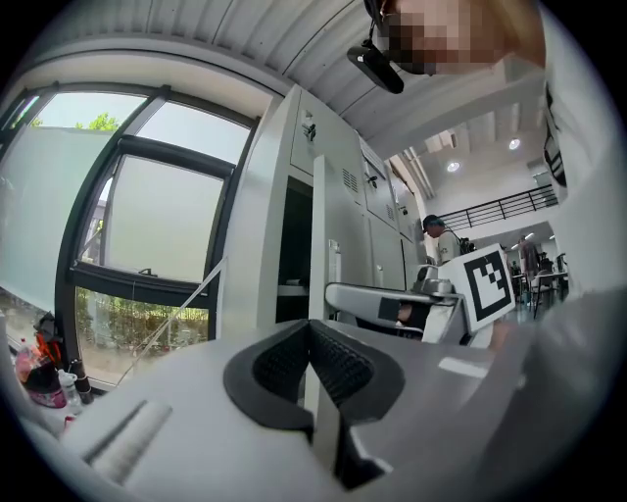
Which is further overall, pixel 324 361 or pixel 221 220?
pixel 221 220

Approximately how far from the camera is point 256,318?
0.19 meters

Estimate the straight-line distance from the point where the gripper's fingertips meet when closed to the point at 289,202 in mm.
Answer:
221

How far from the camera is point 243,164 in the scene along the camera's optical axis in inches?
36.22

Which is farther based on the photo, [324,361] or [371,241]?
[371,241]

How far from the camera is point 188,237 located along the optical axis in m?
0.71

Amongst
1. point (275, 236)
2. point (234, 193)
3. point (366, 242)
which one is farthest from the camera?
point (234, 193)

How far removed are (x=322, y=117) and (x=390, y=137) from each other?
4.921 feet

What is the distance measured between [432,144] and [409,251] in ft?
16.63

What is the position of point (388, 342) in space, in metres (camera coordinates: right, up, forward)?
(0.039, -0.048, 0.064)

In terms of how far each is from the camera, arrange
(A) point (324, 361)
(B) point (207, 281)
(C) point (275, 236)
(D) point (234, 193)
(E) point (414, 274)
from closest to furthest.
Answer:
(A) point (324, 361), (C) point (275, 236), (B) point (207, 281), (E) point (414, 274), (D) point (234, 193)

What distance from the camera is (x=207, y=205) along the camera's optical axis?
2.603ft

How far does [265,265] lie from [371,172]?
578 mm

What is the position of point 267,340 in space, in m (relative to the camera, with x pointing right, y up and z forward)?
(-0.024, -0.049, 0.070)

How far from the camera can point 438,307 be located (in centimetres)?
10.0

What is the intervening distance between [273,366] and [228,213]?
3.135ft

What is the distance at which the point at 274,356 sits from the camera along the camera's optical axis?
65 mm

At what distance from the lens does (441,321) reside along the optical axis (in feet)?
0.30

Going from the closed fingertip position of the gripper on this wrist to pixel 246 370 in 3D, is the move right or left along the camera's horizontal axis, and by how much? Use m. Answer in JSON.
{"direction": "left", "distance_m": 0.033}

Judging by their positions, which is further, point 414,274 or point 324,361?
point 414,274

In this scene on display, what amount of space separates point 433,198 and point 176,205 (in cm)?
733.6

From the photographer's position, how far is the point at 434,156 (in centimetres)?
350.7

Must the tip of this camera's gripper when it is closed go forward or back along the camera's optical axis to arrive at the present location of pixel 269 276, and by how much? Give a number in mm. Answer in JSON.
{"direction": "forward", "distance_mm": 99}

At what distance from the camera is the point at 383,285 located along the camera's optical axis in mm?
427

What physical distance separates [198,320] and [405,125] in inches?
96.38

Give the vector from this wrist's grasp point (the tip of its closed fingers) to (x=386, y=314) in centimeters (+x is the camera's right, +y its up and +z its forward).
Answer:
(5.7, -0.4, 0.6)

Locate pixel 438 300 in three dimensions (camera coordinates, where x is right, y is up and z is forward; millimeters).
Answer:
(110, -45, 102)
